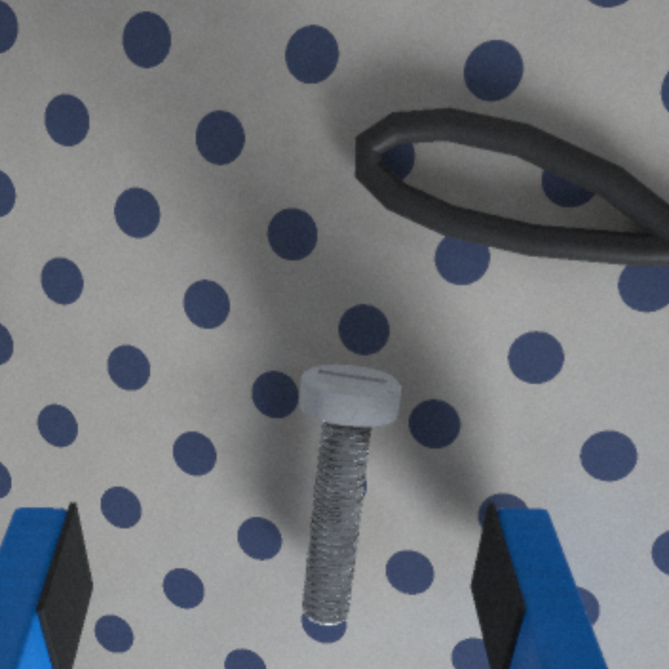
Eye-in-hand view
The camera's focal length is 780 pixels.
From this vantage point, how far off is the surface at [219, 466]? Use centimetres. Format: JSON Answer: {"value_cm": 16.7}
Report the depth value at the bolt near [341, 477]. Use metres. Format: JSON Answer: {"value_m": 0.148}
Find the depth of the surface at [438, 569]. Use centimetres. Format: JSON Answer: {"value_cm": 16.2}
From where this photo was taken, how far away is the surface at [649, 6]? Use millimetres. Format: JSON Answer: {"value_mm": 135}
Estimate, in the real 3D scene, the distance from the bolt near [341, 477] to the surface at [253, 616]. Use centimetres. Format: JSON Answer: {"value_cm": 4.8}
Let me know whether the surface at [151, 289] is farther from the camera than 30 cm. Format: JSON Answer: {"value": false}
